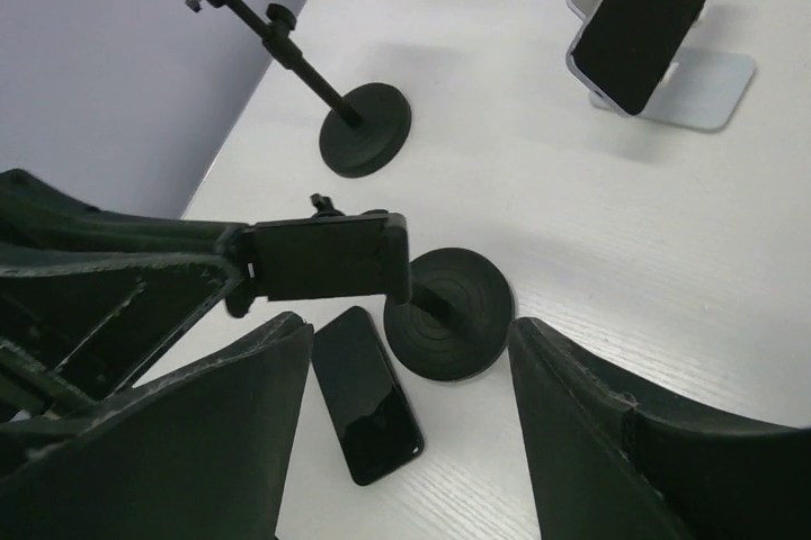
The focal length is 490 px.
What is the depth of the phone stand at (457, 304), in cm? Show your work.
Physical size ≈ 11.1 cm
Edges: (416, 372), (486, 259)
Apparent size = √((486 - 416)² + (372 - 259)²) = 133 px
Distance from the camera = focal length × physical size / apparent size = 490 × 11.1 / 133 = 40.9 cm
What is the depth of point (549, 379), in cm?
10.6
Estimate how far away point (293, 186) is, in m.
0.562
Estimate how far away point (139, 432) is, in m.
0.062
